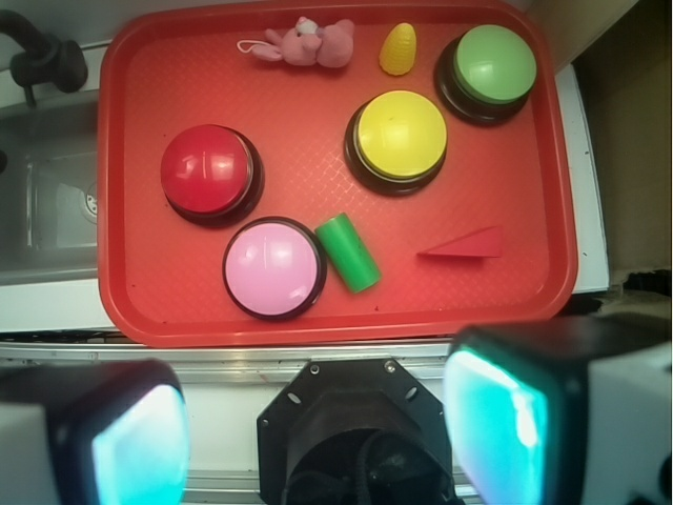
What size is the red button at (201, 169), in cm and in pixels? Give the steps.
True size ≈ 7.5 cm
Edge pixels: (161, 169), (251, 169)
Size in pixels = 251 - 161 = 90 px
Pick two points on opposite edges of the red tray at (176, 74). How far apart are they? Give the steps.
True size ≈ 41.1 cm
Edge pixels: (99, 183), (565, 157)
Size in pixels = √((565 - 99)² + (183 - 157)²) = 467 px
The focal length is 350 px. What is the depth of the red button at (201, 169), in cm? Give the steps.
Depth = focal length × true size / size in pixels = 350 × 7.5 / 90 = 29.2 cm
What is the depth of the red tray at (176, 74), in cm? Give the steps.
Depth = focal length × true size / size in pixels = 350 × 41.1 / 467 = 30.8 cm
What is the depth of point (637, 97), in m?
0.268
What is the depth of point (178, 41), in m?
0.316
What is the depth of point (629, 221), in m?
0.292
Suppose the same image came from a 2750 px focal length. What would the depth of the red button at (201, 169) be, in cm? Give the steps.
Depth = focal length × true size / size in pixels = 2750 × 7.5 / 90 = 229.2 cm
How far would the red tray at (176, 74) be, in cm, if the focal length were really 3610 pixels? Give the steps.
Depth = focal length × true size / size in pixels = 3610 × 41.1 / 467 = 317.7 cm
